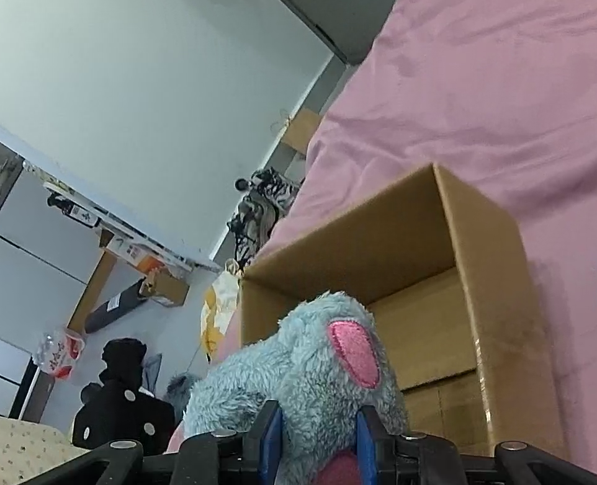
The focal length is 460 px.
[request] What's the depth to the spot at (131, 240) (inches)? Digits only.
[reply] 66.8
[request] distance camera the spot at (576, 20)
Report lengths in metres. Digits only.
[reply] 0.341
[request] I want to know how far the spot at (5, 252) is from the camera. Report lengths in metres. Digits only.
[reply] 2.038
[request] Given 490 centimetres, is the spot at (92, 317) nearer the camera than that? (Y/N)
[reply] Y
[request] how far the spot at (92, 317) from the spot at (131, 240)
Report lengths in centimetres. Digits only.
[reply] 64.5
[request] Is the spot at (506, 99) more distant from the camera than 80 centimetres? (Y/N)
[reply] N
